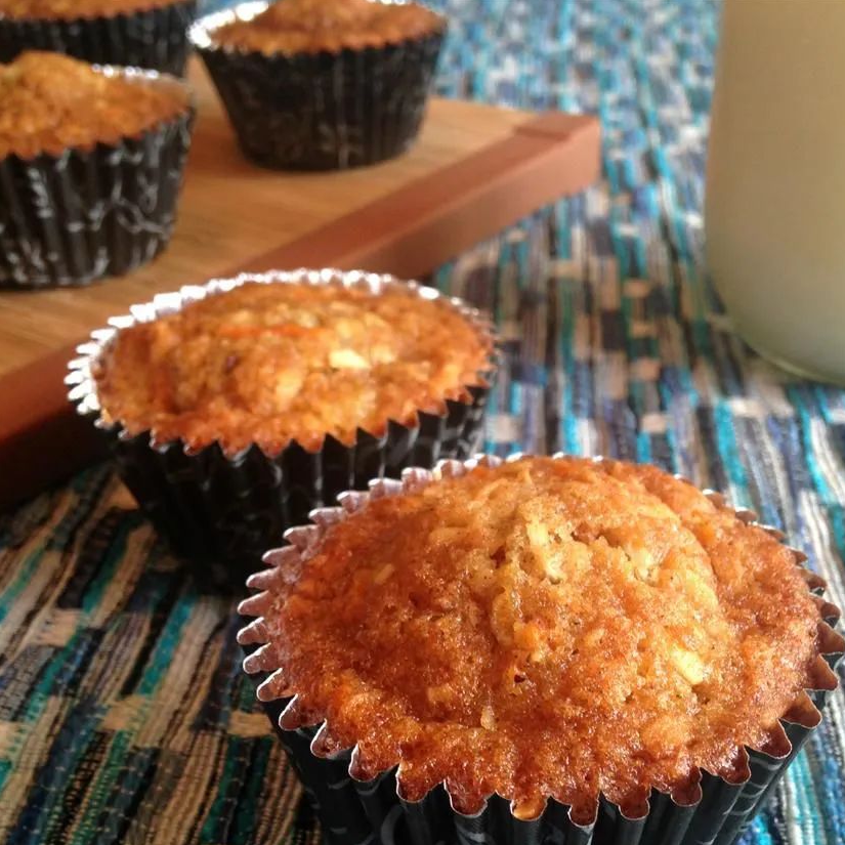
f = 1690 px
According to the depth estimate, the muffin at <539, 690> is 19.5 centimeters from the camera.
